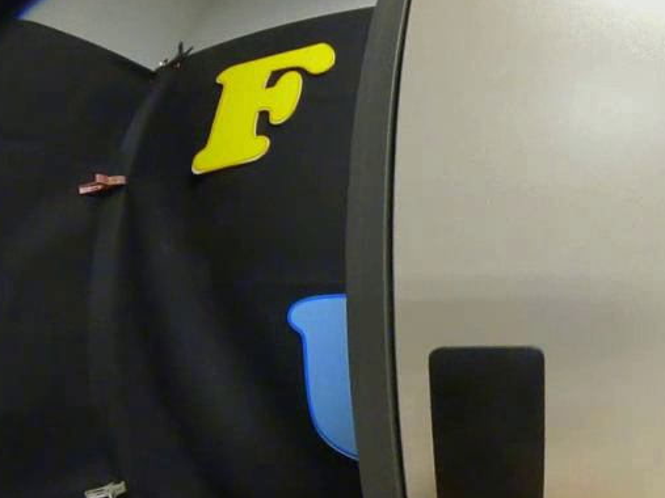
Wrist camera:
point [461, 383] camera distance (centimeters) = 9.5
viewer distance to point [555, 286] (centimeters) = 12.5
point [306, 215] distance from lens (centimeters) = 76.6
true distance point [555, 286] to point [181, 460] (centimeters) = 78.0
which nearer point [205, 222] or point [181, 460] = point [181, 460]
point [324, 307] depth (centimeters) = 68.7
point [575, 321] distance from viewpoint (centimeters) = 12.0
